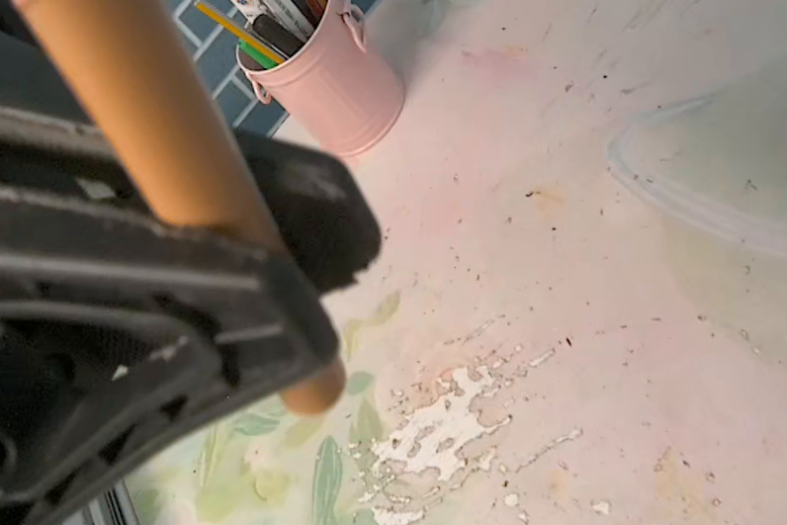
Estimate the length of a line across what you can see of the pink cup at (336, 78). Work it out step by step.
Real size ≈ 8.3 cm
Opposite edges: (285, 108), (377, 55)
Apparent size = √((377 − 285)² + (108 − 55)²) = 106 px
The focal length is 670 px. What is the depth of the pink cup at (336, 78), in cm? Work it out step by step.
Depth = focal length × real size ÷ apparent size = 670 × 8.3 ÷ 106 = 52.5 cm
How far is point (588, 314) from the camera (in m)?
0.394
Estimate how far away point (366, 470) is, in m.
0.428
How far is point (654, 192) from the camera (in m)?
0.407
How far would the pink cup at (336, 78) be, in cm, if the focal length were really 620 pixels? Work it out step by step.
Depth = focal length × real size ÷ apparent size = 620 × 8.3 ÷ 106 = 48.5 cm
